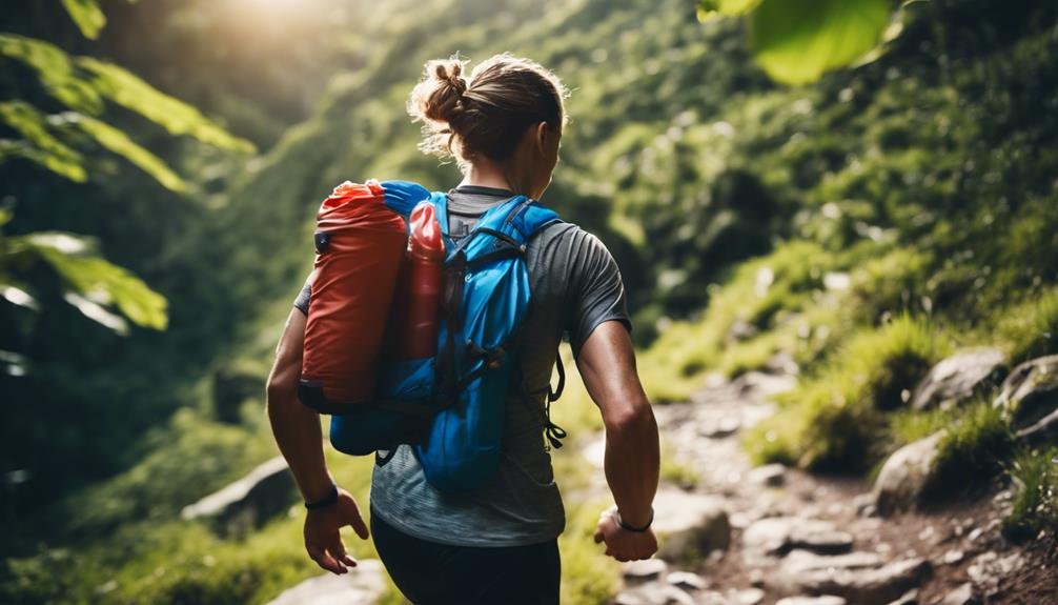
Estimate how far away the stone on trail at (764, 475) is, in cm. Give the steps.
Edge pixels: (747, 475), (786, 475)
True span ≈ 26.6 cm
Span in pixels = 786 - 747 = 39 px
Focal length ≈ 690 px
Depth = focal length * true span / span in pixels = 690 * 26.6 / 39 = 470.6 cm
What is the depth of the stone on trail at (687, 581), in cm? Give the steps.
Edge pixels: (665, 578), (708, 584)
True span ≈ 23.5 cm
Span in pixels = sqrt((708 - 665)^2 + (584 - 578)^2) = 43 px
Depth = focal length * true span / span in pixels = 690 * 23.5 / 43 = 377.1 cm
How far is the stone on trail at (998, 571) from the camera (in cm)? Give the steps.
Edge pixels: (980, 588), (1018, 552)
True span ≈ 22.4 cm
Span in pixels = sqrt((1018 - 980)^2 + (588 - 552)^2) = 52 px
Depth = focal length * true span / span in pixels = 690 * 22.4 / 52 = 297.2 cm
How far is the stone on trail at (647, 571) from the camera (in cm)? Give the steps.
Edge pixels: (621, 574), (667, 566)
True span ≈ 25.8 cm
Span in pixels = sqrt((667 - 621)^2 + (574 - 566)^2) = 47 px
Depth = focal length * true span / span in pixels = 690 * 25.8 / 47 = 378.8 cm
